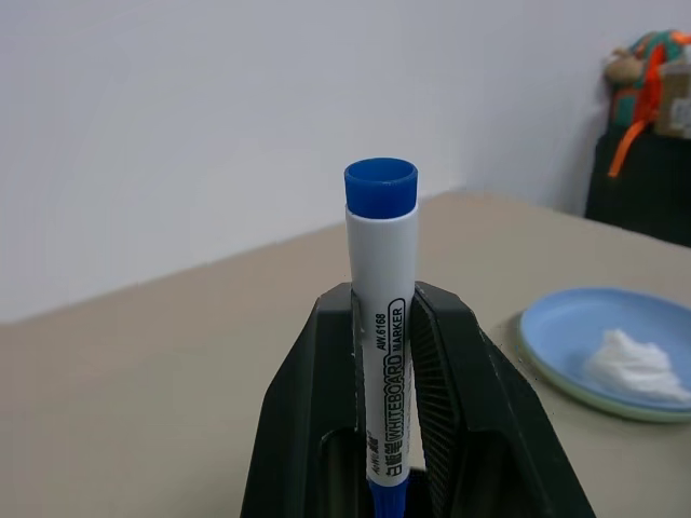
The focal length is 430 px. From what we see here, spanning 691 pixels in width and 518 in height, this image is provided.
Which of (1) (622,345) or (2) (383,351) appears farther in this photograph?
(1) (622,345)

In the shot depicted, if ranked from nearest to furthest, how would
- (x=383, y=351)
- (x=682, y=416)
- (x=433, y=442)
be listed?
1. (x=433, y=442)
2. (x=383, y=351)
3. (x=682, y=416)

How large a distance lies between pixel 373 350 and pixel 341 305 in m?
0.019

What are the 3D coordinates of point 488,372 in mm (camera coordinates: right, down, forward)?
(22, 17, 65)

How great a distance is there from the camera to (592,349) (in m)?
0.408

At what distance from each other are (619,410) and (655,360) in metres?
0.053

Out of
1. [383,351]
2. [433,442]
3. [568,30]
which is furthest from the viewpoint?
[568,30]

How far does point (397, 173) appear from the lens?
0.085 metres

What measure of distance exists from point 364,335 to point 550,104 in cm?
102.0

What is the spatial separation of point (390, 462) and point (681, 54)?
49.60 inches

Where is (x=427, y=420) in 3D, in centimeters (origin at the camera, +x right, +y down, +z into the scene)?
(1.5, 2.8, 7.6)

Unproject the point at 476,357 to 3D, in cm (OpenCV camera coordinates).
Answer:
(2.1, 1.5, 6.8)

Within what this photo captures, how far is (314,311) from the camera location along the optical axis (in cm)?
8.0

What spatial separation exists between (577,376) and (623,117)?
929mm

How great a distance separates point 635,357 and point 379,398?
34.2 cm

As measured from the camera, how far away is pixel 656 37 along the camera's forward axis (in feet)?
3.199

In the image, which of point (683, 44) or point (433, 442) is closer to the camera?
point (433, 442)

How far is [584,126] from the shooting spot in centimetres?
102.3

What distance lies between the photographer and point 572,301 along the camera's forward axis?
0.477 m

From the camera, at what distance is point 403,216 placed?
8.4cm

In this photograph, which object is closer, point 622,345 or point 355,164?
point 355,164

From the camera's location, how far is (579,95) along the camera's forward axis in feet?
3.184

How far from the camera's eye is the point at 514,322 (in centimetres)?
46.5
